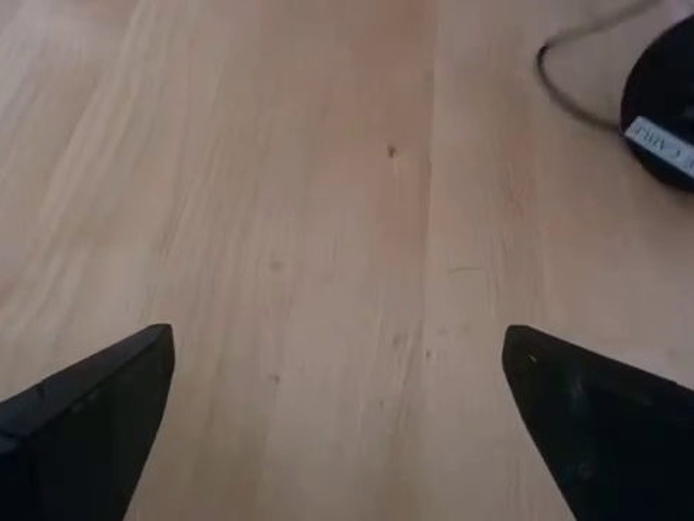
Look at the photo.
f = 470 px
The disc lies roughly 16.8 centimetres from the fingertips.
